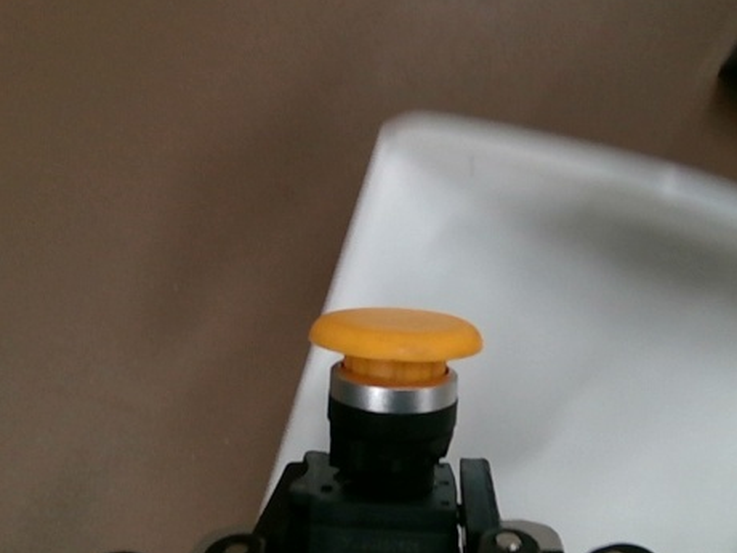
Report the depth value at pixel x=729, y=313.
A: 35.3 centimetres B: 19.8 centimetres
B: 19.8 centimetres
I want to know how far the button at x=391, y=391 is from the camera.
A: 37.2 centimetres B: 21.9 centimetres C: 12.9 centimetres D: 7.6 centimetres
C: 12.9 centimetres
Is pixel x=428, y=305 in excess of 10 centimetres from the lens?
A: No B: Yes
B: Yes
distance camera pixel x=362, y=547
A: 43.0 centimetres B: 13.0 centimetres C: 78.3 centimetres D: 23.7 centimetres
B: 13.0 centimetres
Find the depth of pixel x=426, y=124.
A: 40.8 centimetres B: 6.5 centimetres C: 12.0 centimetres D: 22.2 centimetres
A: 40.8 centimetres
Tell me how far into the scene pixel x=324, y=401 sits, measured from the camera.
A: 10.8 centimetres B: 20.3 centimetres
B: 20.3 centimetres
